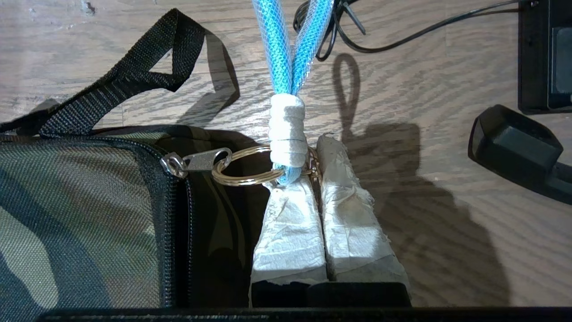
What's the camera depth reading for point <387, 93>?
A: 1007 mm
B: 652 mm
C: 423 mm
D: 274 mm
D: 274 mm
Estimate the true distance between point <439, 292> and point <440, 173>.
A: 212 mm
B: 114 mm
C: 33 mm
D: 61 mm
B: 114 mm
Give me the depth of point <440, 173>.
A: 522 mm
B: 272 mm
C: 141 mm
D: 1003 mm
B: 272 mm
